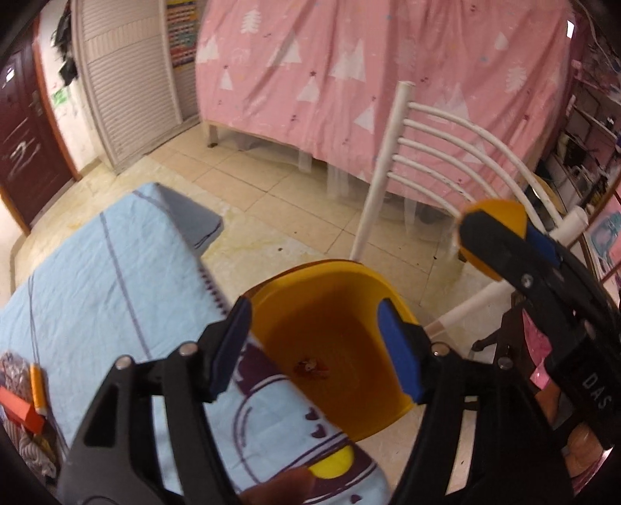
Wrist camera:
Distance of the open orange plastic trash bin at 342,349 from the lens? 422mm
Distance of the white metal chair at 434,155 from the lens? 345mm
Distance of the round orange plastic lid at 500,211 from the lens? 83mm
